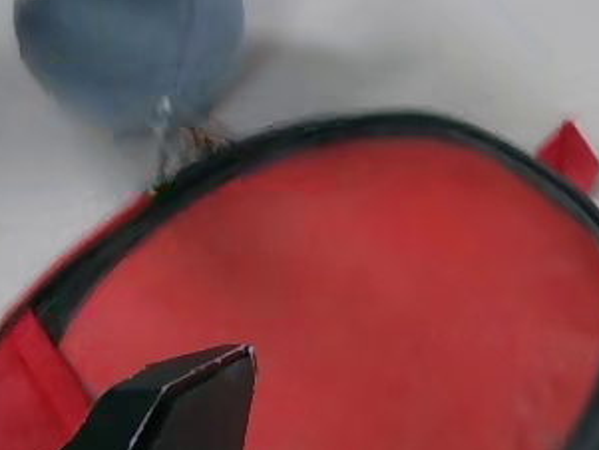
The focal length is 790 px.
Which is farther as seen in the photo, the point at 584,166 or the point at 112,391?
the point at 584,166

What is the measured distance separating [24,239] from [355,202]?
0.390 feet

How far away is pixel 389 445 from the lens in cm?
19.5

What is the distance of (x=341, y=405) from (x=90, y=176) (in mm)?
149

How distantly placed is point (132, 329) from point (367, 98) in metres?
0.14

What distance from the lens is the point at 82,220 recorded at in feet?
0.96

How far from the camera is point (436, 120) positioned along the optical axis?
27.2cm

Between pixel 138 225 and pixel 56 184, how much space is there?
5.8cm

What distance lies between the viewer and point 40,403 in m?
0.22

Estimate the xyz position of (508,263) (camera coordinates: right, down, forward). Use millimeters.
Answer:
(61, 11, 226)

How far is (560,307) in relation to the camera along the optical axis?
21.2cm

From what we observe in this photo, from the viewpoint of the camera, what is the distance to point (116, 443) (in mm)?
72

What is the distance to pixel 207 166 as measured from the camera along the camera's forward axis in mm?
280

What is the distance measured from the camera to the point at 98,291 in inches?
9.78

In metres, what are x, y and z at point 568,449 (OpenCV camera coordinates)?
(0.066, 0.055, 0.183)

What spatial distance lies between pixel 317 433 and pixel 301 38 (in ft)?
0.65

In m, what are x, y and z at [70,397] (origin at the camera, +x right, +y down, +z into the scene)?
(-0.060, 0.046, 0.217)

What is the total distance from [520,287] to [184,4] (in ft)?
0.51

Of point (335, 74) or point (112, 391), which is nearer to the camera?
point (112, 391)

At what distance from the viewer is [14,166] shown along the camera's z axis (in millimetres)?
320
